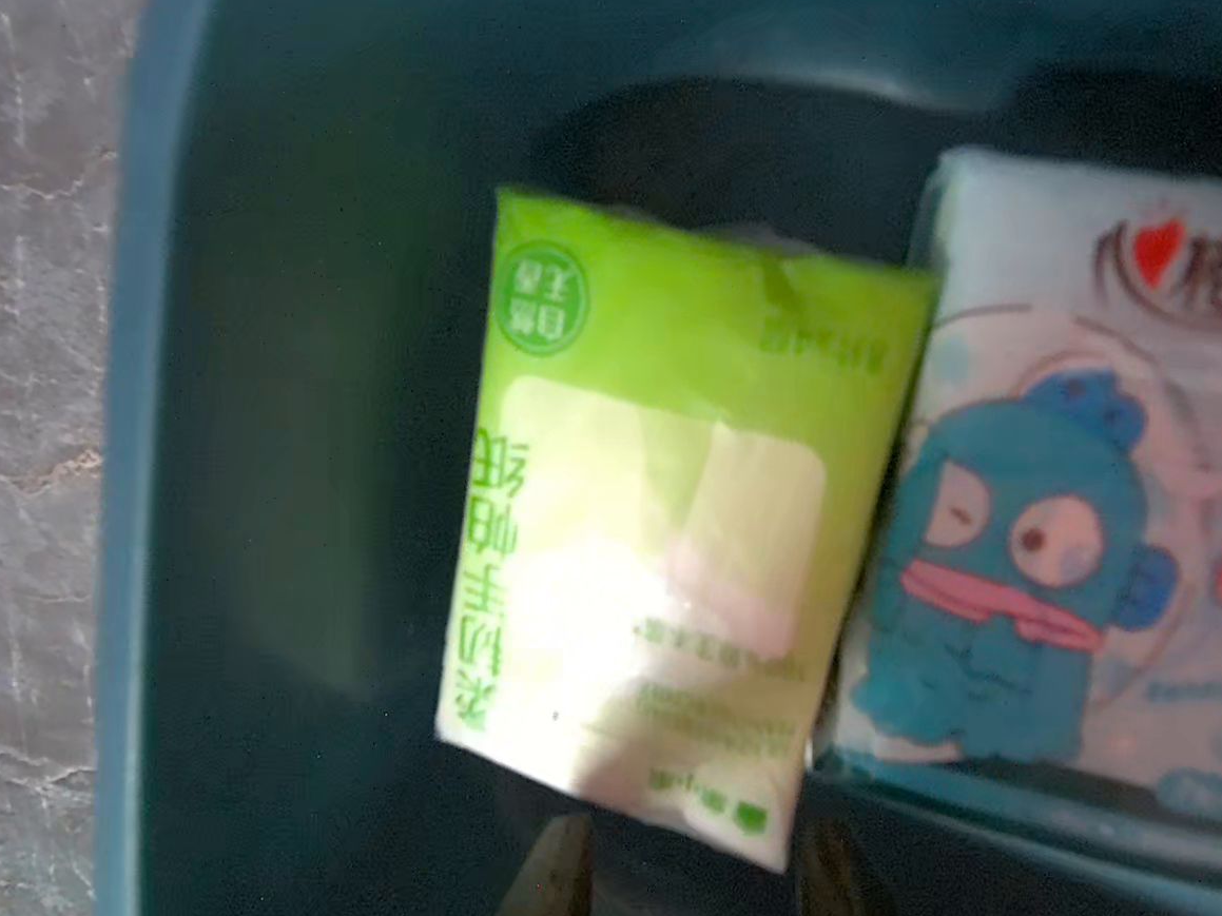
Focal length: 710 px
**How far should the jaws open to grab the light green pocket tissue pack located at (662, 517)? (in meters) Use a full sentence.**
The light green pocket tissue pack located at (662, 517) has a width of 0.049 m.

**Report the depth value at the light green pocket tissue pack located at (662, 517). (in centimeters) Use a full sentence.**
From where the picture was taken, the light green pocket tissue pack located at (662, 517) is about 8.5 cm away.

